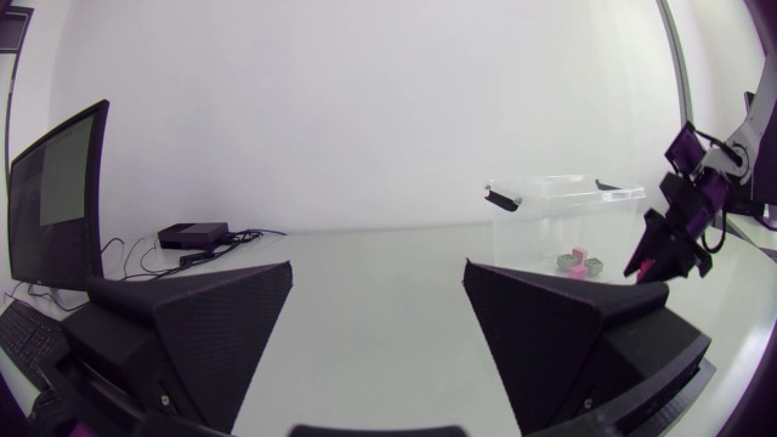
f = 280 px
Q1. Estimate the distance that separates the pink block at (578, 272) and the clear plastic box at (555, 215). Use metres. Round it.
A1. 0.14 m.

